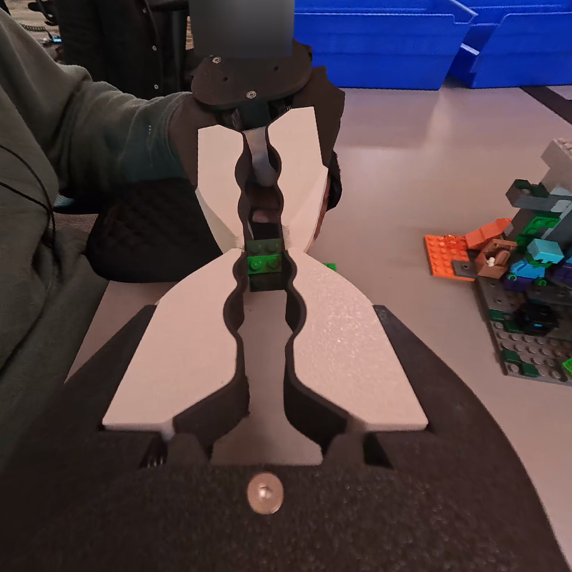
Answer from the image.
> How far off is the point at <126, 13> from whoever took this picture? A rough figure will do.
Somewhere near 94 cm.
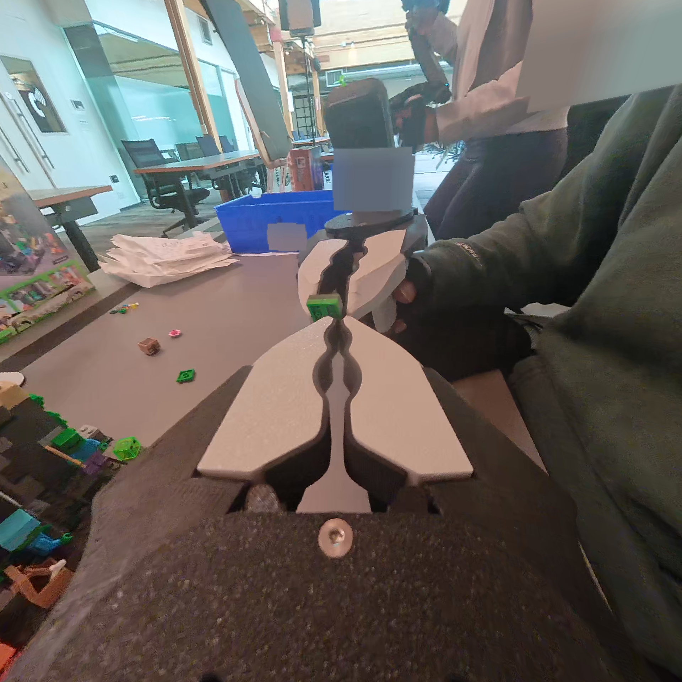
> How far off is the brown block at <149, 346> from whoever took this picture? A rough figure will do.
Somewhere near 35 cm.
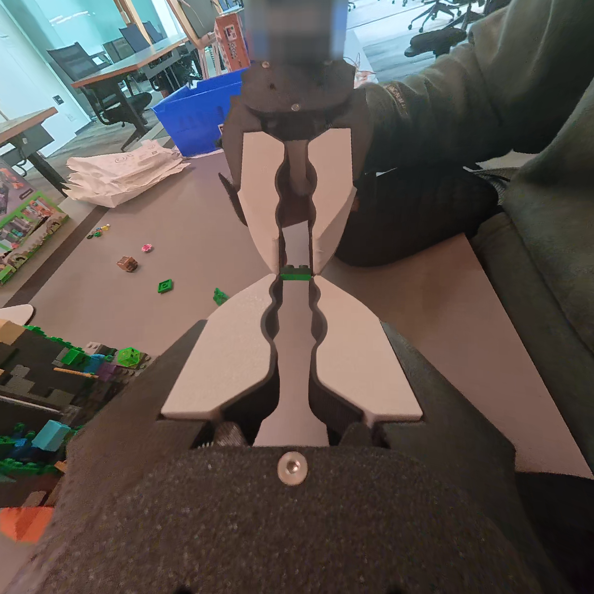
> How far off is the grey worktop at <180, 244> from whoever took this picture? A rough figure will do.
Somewhere near 36 cm.
